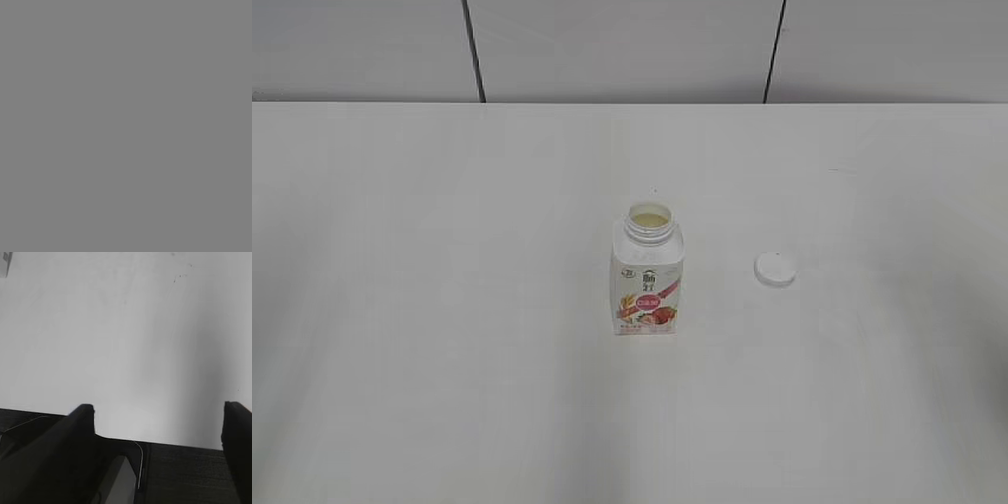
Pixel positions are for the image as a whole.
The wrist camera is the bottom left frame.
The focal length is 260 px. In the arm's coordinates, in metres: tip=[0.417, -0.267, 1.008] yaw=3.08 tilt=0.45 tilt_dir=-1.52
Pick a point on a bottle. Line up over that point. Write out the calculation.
Bottle: pixel (1, 264)
Spot straight below the gripper: (165, 391)
Error right in the picture: about -0.217 m
Error up in the picture: about 0.168 m
Picture right, in the arm's axes = (cos(yaw), sin(yaw)) = (cos(3.08), sin(3.08)) = (-0.998, 0.062)
Picture up, in the arm's axes = (-sin(yaw), cos(yaw)) = (-0.062, -0.998)
Move = error right * picture right + error up * picture up = -0.217 * (-0.998, 0.062) + 0.168 * (-0.062, -0.998) = (0.206, -0.181) m
Goal = tip + move = (0.417, -0.267) + (0.206, -0.181) = (0.623, -0.448) m
Length of the move = sqrt(0.206^2 + (-0.181)^2) = 0.274 m
Lined up before moving (within 0.02 m)? 0.274 >= 0.02, so no
